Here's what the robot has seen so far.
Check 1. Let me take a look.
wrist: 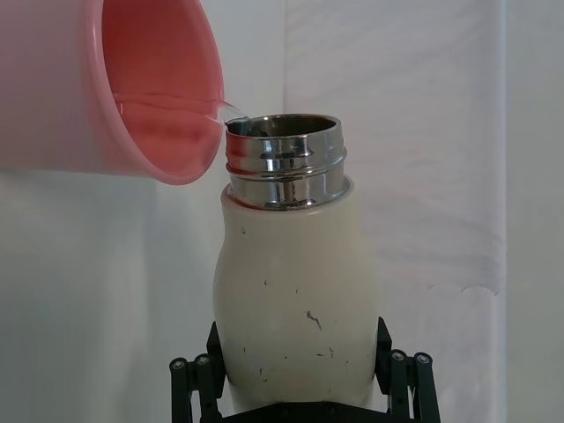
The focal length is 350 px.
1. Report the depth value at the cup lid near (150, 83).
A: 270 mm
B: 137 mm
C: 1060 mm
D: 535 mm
B: 137 mm
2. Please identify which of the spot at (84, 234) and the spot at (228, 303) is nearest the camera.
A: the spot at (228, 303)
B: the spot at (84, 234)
A: the spot at (228, 303)
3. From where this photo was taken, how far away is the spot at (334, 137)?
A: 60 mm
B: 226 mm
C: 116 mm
C: 116 mm
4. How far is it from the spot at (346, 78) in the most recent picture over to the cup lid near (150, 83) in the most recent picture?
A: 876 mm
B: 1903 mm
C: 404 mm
C: 404 mm
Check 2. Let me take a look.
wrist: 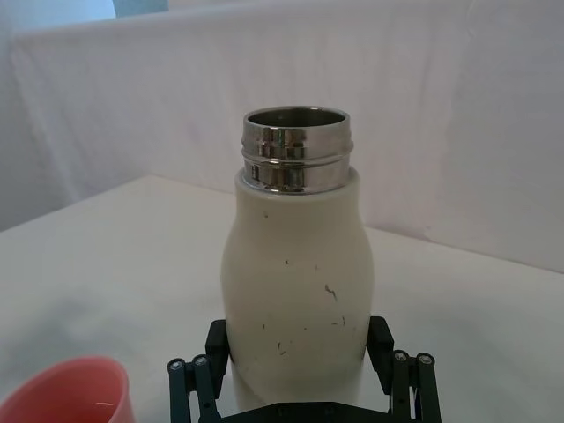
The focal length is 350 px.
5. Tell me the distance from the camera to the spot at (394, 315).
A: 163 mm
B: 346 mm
B: 346 mm
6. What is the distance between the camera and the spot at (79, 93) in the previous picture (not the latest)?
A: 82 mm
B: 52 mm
A: 82 mm
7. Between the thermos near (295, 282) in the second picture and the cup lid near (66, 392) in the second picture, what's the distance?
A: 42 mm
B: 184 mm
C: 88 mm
B: 184 mm
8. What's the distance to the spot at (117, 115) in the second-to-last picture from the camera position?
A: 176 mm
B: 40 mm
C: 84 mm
C: 84 mm
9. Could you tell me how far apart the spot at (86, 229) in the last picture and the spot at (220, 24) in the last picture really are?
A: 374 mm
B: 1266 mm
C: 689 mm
A: 374 mm
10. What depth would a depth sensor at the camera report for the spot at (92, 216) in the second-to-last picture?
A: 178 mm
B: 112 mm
A: 178 mm
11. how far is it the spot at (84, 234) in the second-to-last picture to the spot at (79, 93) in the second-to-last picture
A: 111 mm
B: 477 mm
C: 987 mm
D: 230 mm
A: 111 mm
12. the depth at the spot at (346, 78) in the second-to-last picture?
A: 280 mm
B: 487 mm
B: 487 mm
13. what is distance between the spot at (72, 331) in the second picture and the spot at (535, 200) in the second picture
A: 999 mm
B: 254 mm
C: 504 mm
C: 504 mm
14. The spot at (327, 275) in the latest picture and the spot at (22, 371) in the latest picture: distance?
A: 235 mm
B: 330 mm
B: 330 mm
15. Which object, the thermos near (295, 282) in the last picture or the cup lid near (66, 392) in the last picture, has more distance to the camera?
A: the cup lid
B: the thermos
A: the cup lid
